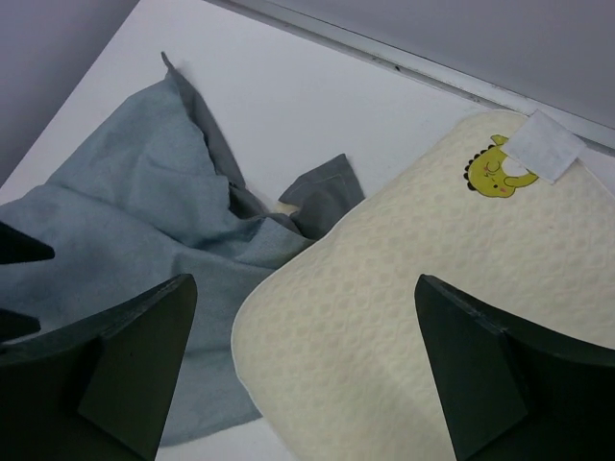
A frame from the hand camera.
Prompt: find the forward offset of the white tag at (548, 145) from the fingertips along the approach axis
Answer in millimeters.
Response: about 170 mm

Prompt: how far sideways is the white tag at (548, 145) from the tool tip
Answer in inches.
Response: 7.7 in to the right

